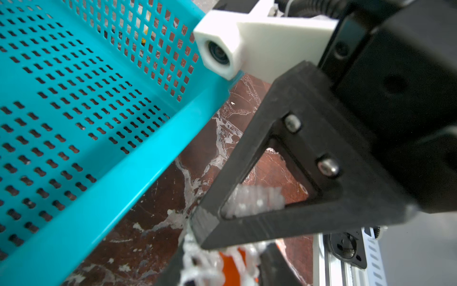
**I need to point straight at the blue basket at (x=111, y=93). How much left/right, how much up/down?**
13.6 cm to the left, 5.1 cm up

**Please find the distance between the white bracket at (x=264, y=44) and the gripper's fingertips.**
10.2 cm

**Along the gripper's pointing direction, how far is the fingertip plane from the blue basket?**
13.0 cm

